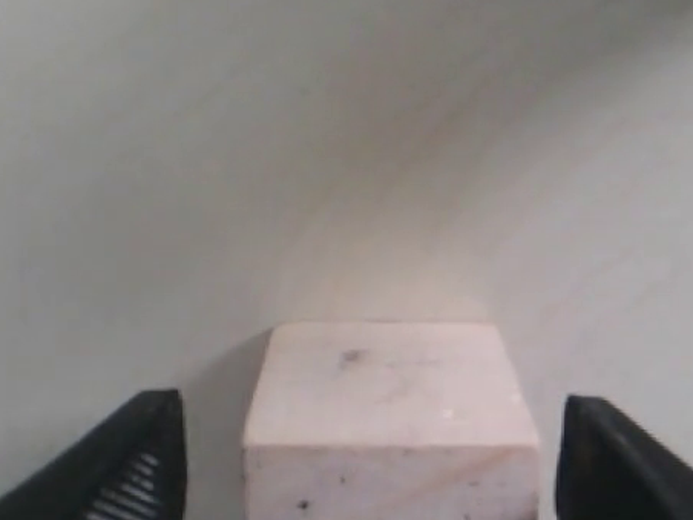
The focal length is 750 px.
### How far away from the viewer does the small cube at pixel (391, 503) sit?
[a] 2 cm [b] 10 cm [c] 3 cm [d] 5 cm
b

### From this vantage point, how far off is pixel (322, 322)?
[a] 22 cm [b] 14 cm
b

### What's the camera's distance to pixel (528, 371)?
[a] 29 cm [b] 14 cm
b

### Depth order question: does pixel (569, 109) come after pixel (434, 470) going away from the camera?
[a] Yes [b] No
a

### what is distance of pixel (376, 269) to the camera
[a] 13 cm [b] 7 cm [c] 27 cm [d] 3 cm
a

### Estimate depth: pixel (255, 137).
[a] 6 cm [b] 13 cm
b

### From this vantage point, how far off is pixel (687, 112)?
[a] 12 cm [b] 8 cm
a

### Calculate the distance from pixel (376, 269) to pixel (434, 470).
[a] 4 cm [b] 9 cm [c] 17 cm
a

